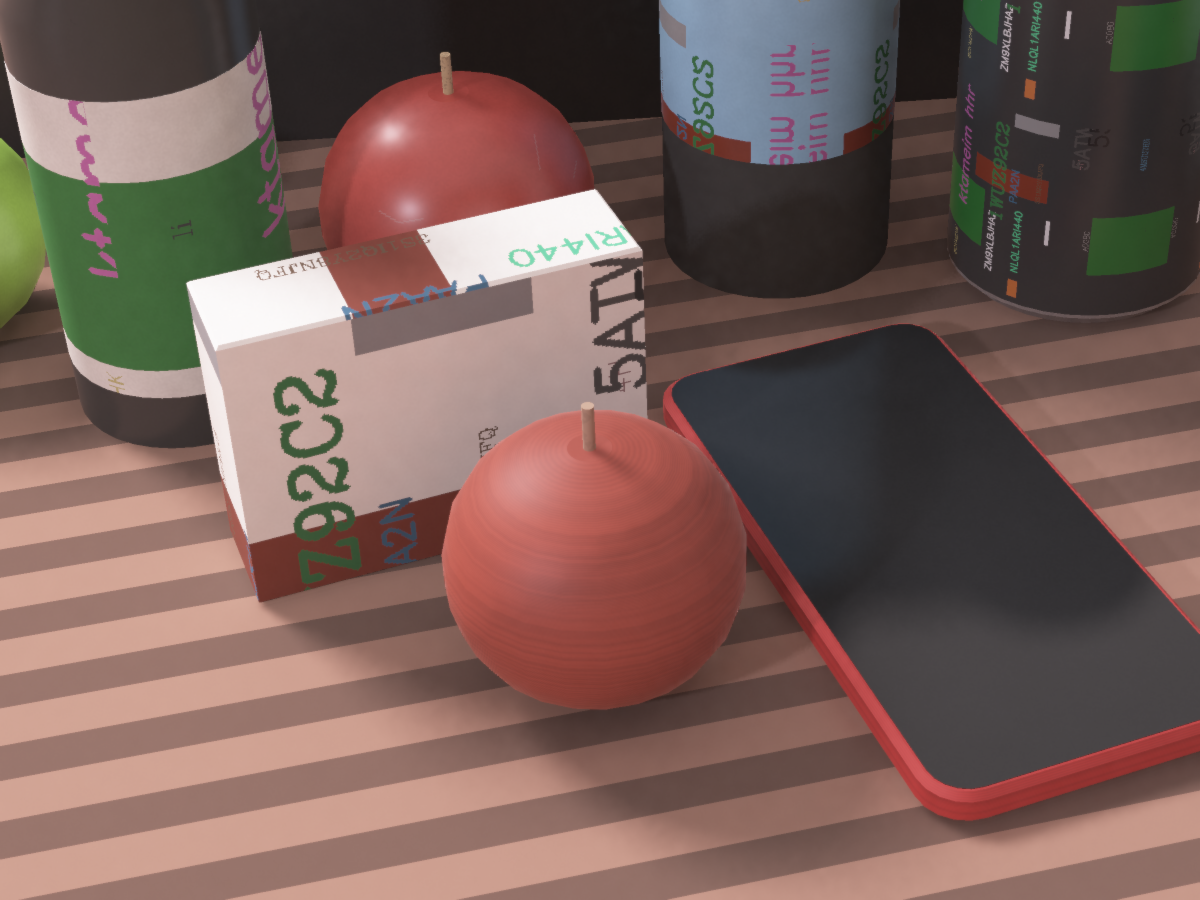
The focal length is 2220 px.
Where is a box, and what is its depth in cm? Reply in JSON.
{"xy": [406, 377], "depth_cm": 46.5}
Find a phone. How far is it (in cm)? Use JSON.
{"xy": [946, 571], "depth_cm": 47.4}
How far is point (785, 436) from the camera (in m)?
0.51
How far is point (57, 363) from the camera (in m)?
0.56
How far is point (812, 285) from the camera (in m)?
0.57
